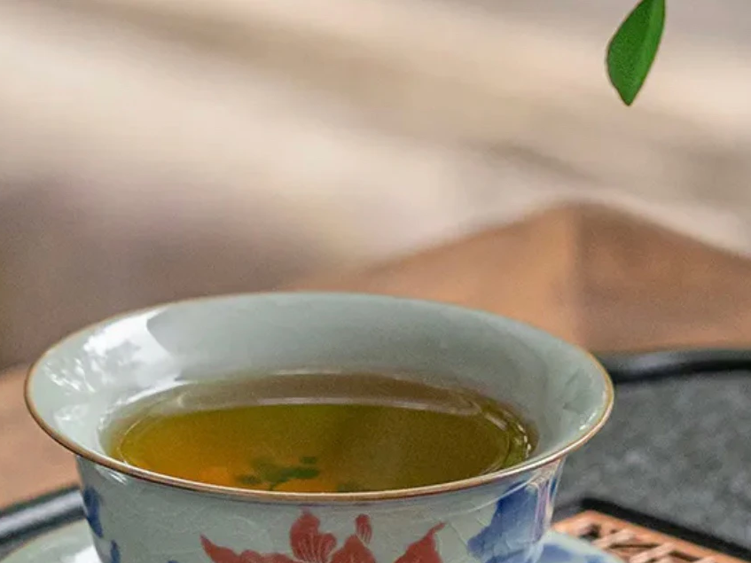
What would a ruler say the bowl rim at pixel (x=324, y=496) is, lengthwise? 3.8 inches.
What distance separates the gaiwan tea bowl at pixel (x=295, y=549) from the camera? 17.4 inches.
